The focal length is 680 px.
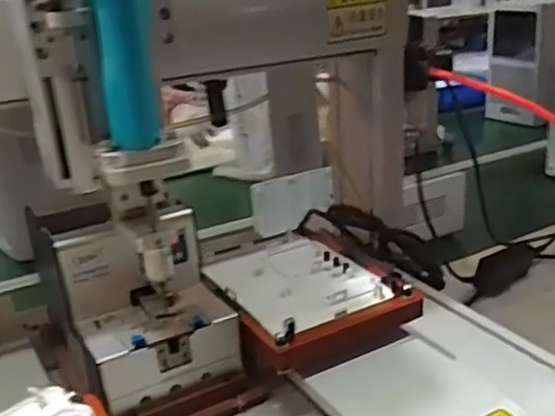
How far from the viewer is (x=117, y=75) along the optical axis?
18.68 inches

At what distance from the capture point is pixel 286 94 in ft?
4.864

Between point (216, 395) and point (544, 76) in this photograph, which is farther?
point (544, 76)

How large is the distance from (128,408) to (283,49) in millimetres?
376

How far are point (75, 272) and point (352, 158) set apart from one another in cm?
38.9

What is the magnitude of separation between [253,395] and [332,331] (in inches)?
3.49

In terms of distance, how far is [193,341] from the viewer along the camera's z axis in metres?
0.569

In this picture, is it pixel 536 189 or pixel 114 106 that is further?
pixel 536 189

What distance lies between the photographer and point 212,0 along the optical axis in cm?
66.8

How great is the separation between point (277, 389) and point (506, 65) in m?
1.539

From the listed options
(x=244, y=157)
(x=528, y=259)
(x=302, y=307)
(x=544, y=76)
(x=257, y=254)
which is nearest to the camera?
(x=302, y=307)

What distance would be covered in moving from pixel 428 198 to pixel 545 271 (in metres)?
0.256

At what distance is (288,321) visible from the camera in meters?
0.574

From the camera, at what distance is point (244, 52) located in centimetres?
69.4

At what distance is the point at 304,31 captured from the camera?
0.687 m

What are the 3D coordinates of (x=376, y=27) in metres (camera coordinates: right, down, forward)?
(0.105, -0.191, 0.719)

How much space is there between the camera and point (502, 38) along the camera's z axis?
2.355 meters

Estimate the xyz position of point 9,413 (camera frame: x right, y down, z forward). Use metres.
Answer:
(-0.182, 0.140, 0.465)

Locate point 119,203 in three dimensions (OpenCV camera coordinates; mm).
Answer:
(-123, -3, 537)

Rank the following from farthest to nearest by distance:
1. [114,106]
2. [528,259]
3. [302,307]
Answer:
[528,259] > [302,307] > [114,106]

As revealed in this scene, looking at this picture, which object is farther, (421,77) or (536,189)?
(536,189)

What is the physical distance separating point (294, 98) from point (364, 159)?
27.58 inches

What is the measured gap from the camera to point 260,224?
1219 millimetres
